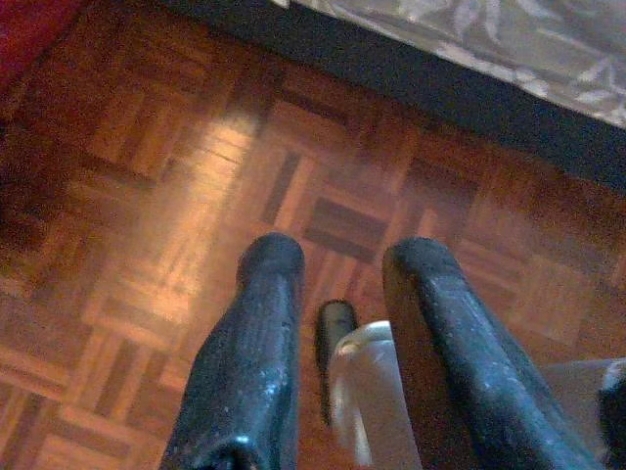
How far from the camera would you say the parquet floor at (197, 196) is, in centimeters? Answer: 64.0 cm
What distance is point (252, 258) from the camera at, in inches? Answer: 3.5 in
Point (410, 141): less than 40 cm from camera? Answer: no
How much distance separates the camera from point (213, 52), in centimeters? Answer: 64.8 cm
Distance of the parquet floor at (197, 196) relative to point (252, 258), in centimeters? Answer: 58.4 cm
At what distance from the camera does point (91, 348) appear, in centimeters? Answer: 62.6 cm
